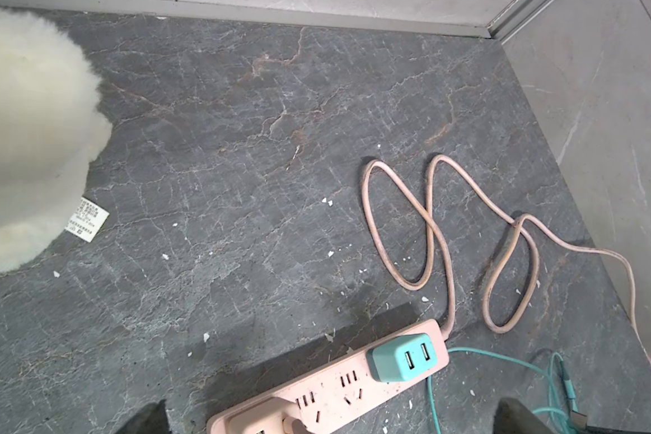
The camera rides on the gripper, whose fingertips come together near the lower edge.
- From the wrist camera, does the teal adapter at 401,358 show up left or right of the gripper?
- right
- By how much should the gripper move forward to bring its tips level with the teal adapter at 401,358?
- about 151mm
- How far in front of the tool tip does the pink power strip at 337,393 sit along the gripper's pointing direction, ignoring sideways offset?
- about 149mm
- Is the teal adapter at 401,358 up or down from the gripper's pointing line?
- down
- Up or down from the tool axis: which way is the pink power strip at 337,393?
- down
